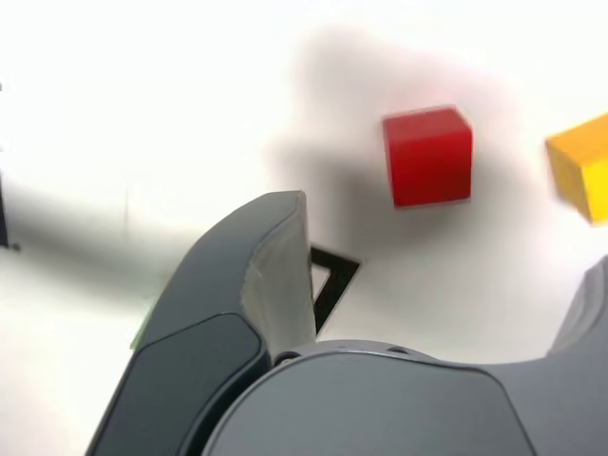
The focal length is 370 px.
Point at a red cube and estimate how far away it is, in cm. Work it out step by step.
Location: (429, 142)
Edges: (388, 161), (471, 151)
Size in pixels = √((471 - 388)² + (161 - 151)²) = 84 px
Actual size ≈ 3.9 cm
Distance from the camera = focal length × actual size / size in pixels = 370 × 3.9 / 84 = 17.2 cm
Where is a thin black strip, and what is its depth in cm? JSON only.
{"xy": [343, 268], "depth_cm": 27.9}
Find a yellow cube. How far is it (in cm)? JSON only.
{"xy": [577, 151], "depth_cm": 19.3}
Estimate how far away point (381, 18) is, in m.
0.188
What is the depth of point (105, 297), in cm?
32.4
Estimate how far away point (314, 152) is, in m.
0.231
